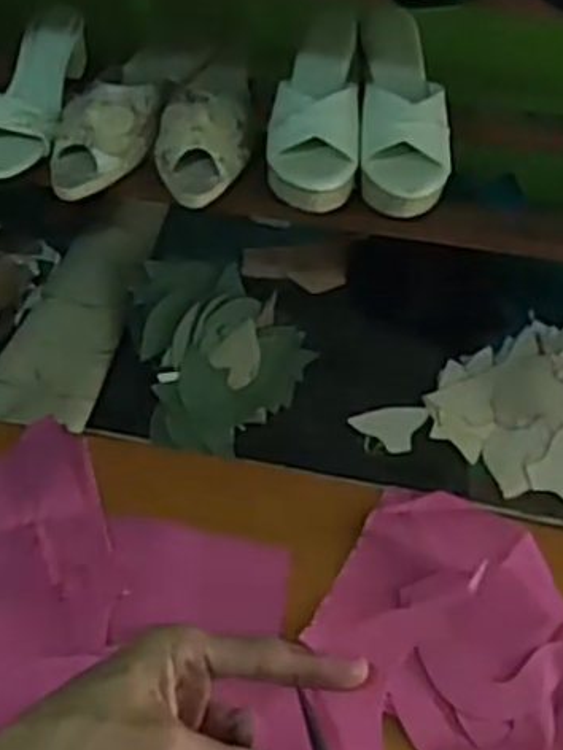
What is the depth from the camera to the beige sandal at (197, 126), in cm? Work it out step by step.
Edges: (223, 61), (187, 209)
Real size parallel to the image plane ≈ 14.9 cm
Size in the image = √((223 - 187)² + (209 - 61)²) = 152 px
Focal length ≈ 980 px
Distance = focal length × real size / size in the image = 980 × 14.9 / 152 = 96.1 cm
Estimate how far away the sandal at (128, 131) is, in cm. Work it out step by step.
Edges: (159, 50), (61, 200)
Real size parallel to the image plane ≈ 17.8 cm
Size in the image = √((159 - 61)² + (200 - 50)²) = 179 px
Distance = focal length × real size / size in the image = 980 × 17.8 / 179 = 97.5 cm
